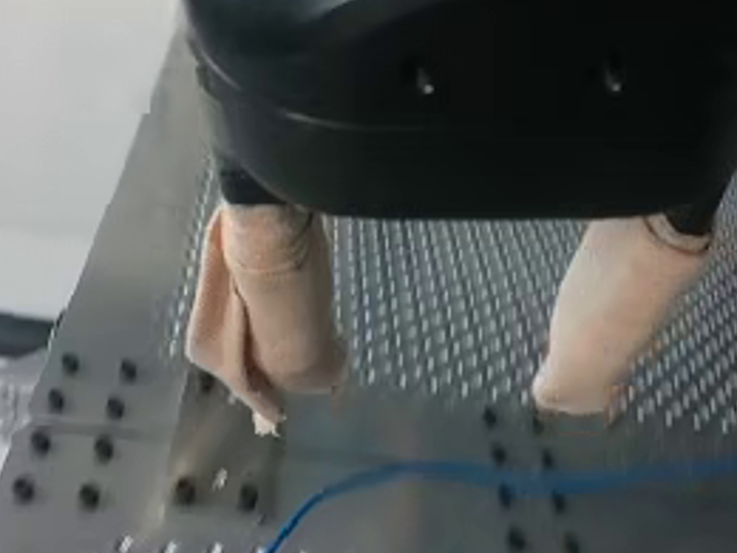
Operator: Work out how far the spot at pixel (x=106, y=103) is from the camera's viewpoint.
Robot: roughly 61.9 inches
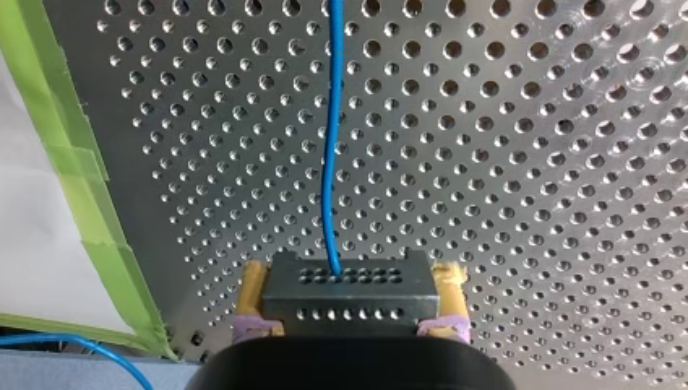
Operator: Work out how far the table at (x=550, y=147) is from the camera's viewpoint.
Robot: roughly 10.5 inches
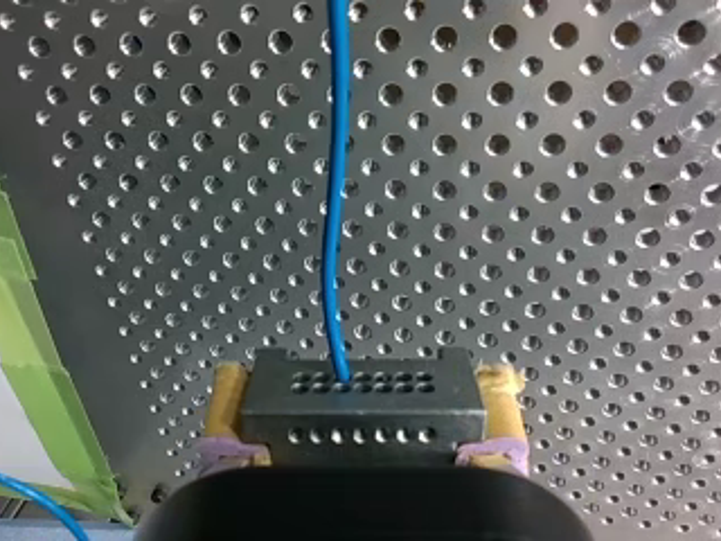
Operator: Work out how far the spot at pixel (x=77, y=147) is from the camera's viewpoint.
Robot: roughly 11.7 inches
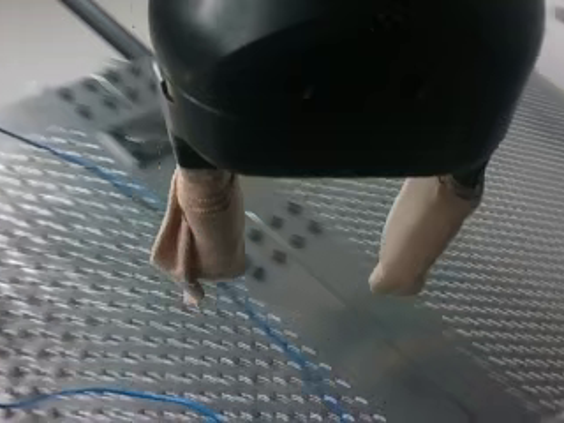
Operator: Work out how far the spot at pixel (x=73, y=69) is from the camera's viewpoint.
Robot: roughly 24.3 inches
